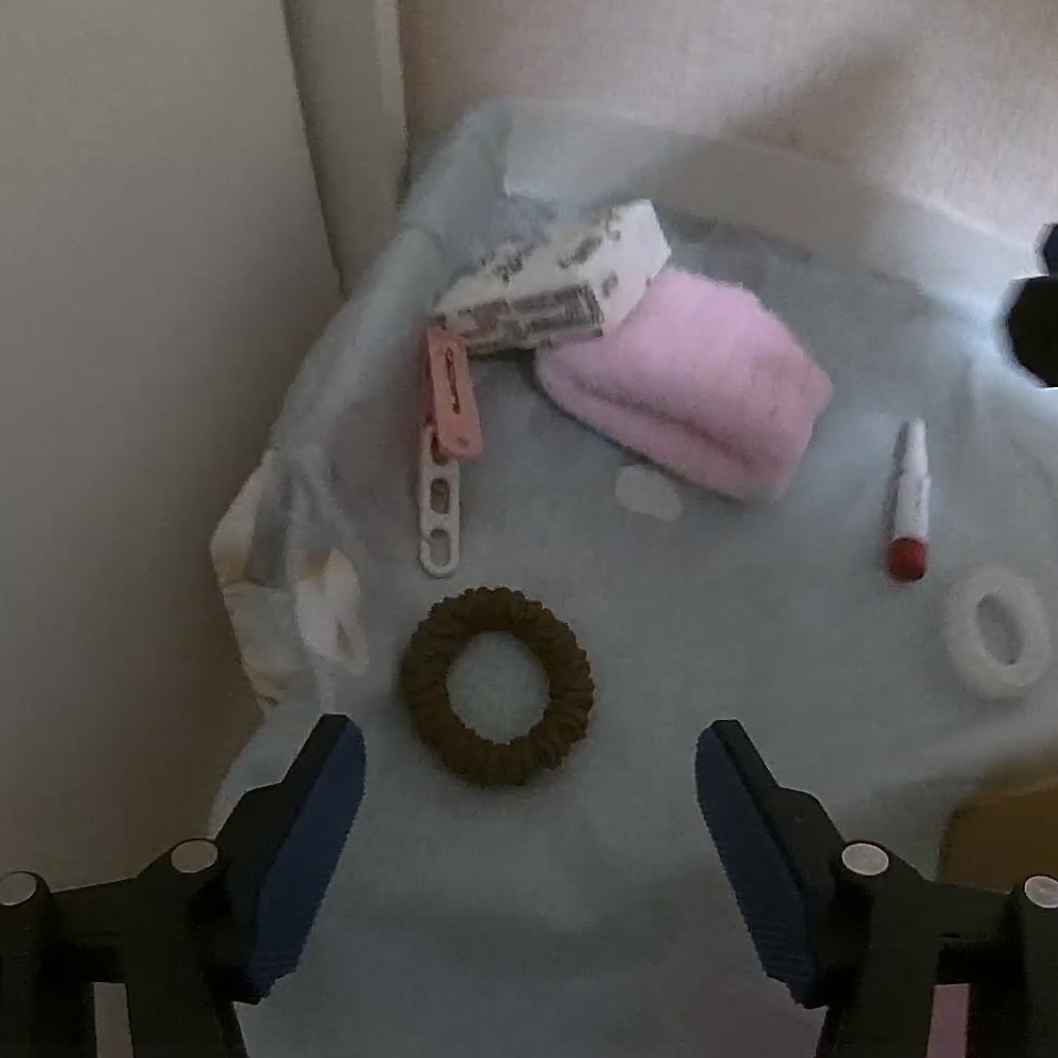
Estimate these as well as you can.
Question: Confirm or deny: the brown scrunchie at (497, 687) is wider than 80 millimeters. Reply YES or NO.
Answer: NO

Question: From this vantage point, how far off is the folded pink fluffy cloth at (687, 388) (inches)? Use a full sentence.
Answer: Measured from the camera, the folded pink fluffy cloth at (687, 388) is 7.4 inches away.

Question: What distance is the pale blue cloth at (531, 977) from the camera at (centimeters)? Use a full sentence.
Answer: Measured from the camera, the pale blue cloth at (531, 977) is 13.8 centimeters away.

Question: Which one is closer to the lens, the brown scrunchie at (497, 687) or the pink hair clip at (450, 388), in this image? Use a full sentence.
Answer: Checking the brown scrunchie at (497, 687) against the pink hair clip at (450, 388), the one with less depth is the brown scrunchie.

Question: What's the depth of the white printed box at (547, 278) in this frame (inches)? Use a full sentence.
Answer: From the lens, the white printed box at (547, 278) is about 7.4 inches away.

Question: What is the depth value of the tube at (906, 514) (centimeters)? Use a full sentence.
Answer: From the lens, the tube at (906, 514) is about 19.6 centimeters away.

